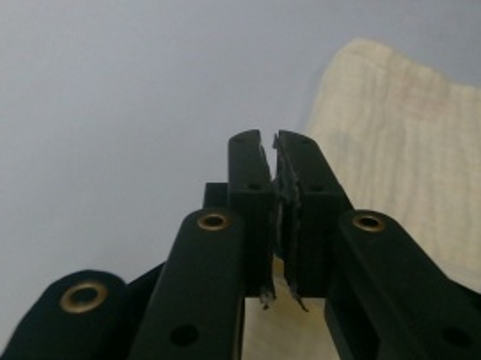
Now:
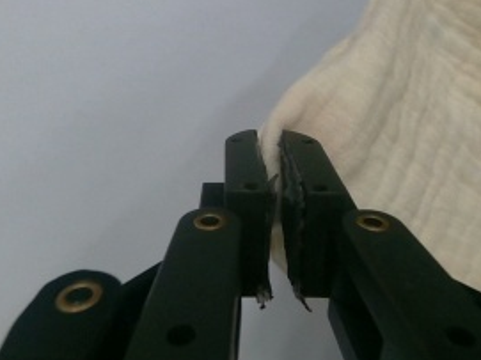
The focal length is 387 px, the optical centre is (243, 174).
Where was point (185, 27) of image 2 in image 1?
[92, 81]
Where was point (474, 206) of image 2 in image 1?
hidden
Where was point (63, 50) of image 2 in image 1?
out of view
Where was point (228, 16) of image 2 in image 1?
[142, 66]
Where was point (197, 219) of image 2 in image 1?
on the gripper
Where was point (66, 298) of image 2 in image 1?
on the gripper
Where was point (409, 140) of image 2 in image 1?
hidden
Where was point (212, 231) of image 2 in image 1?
on the gripper
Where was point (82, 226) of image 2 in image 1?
out of view
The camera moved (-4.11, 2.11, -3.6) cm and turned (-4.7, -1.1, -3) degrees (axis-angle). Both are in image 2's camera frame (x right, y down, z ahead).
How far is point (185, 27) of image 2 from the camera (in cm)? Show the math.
Same point in image 1: (92, 81)
Lens distortion: small
With the camera's turn undone = (92, 81) rotated by (4.7, 1.1, 3) degrees = (103, 40)
Parallax in x = 103 - 185 = -82 px
Pixels from centre = 103 - 243 = -140 px
Depth = (focal length * move right - pixels from centre * move ahead) / parallax = (387 * (-4.11) - (-140) * (-3.6)) / (-82) = (-1590.57 - 504) / (-82) = -2094.57 / (-82) = 25.5 cm
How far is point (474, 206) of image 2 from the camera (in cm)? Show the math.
Same point in image 1: hidden, so can't triangulate
Depth by eye ~ 18.0 cm
